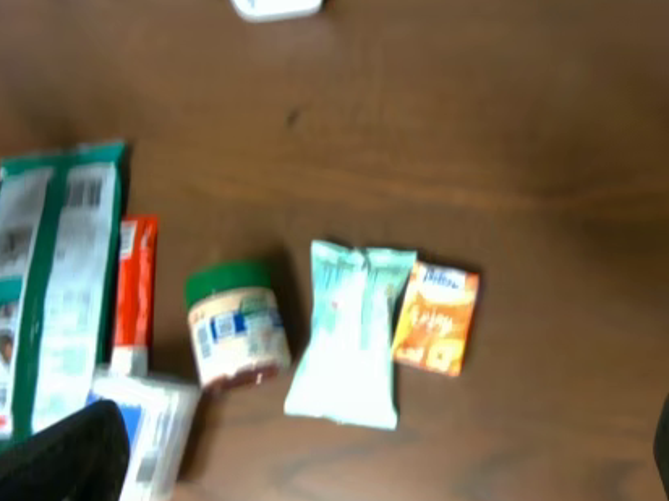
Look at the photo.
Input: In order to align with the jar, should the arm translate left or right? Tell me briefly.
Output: To center on the jar, the arm must translate left.
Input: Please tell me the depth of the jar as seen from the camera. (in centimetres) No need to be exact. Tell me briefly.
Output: The camera sees the jar at a depth of 37 cm.
